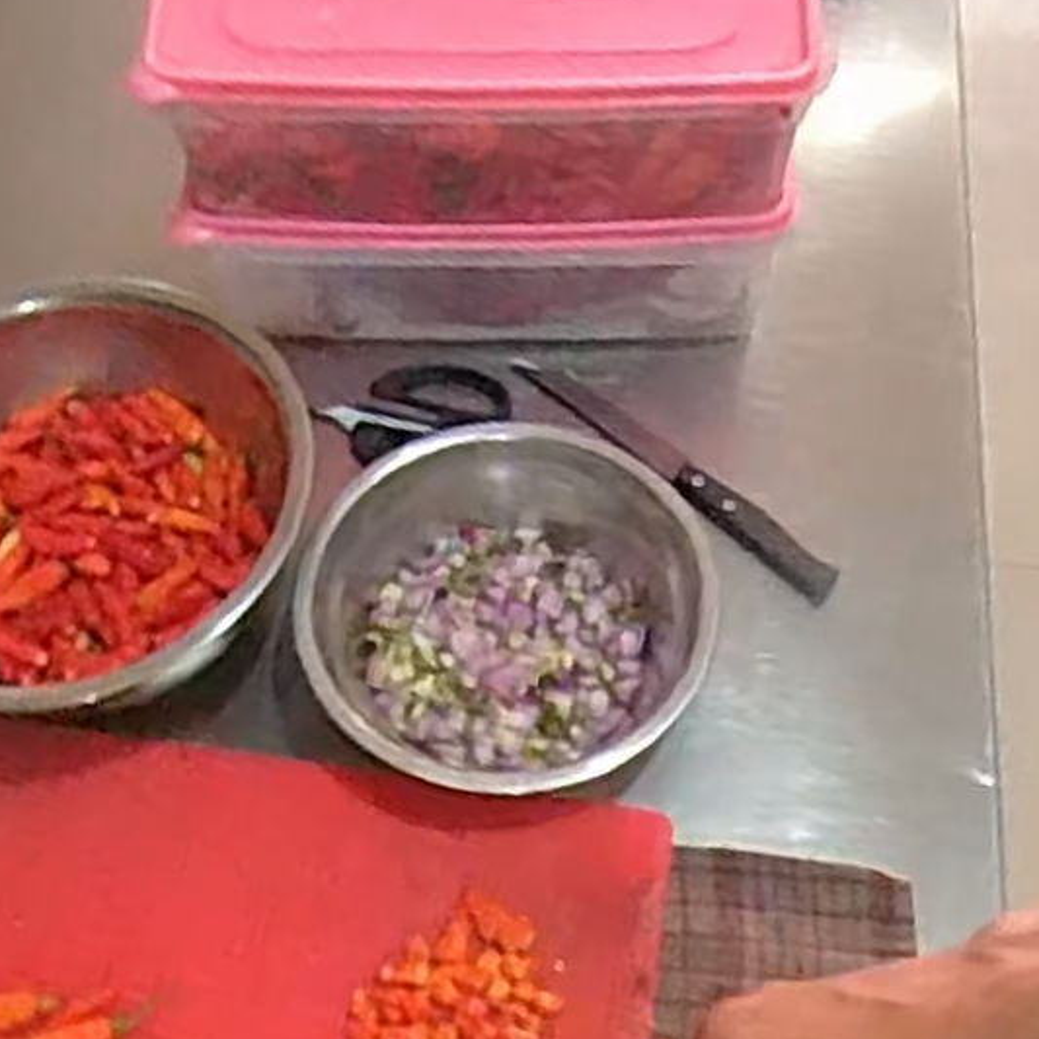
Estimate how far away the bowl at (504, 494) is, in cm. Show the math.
Opposite edges: (291, 610), (720, 610)
Actual size ≈ 18.5 cm
Size in pixels = 720 - 291 = 429 px
Focal length ≈ 1420 px
Depth = focal length * actual size / size in pixels = 1420 * 18.5 / 429 = 61.2 cm
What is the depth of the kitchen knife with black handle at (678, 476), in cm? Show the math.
Opposite edges: (526, 361), (830, 596)
Actual size ≈ 18.5 cm
Size in pixels = sqrt((830 - 526)^2 + (596 - 361)^2) = 384 px
Depth = focal length * actual size / size in pixels = 1420 * 18.5 / 384 = 68.4 cm
